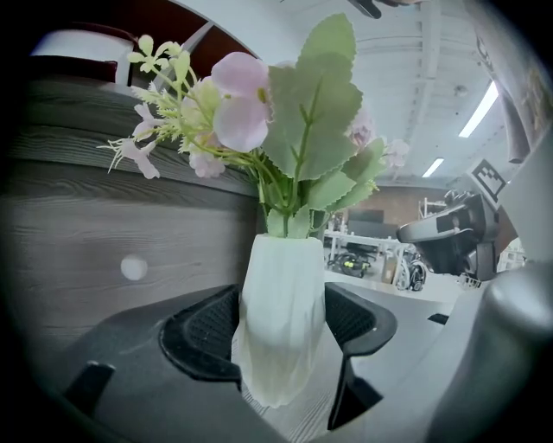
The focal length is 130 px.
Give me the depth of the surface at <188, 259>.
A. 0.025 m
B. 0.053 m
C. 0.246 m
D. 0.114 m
C.
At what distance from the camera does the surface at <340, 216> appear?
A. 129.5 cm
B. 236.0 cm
B.
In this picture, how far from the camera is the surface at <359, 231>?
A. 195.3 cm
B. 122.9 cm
A.
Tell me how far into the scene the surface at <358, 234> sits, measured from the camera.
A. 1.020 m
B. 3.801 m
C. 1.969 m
C.
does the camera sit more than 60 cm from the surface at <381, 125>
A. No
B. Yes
B.
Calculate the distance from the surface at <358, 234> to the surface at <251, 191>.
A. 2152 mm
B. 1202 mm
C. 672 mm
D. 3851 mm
A.
